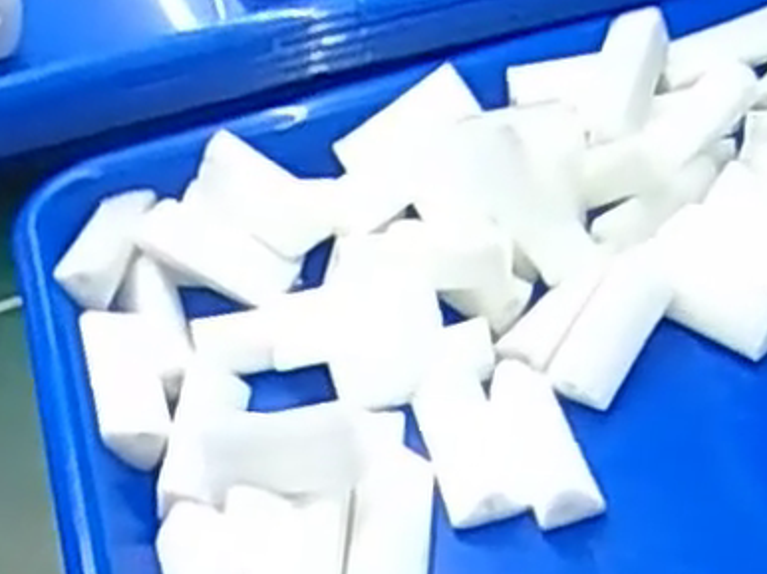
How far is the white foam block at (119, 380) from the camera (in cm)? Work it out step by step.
Opposite edges: (115, 312), (140, 470)
Physical span ~ 4.3 cm
Span in the image = sqrt((140 - 115)**2 + (470 - 312)**2) = 160 px
Focal length ~ 1320 px
Depth = focal length * physical span / span in the image = 1320 * 4.3 / 160 = 35.5 cm
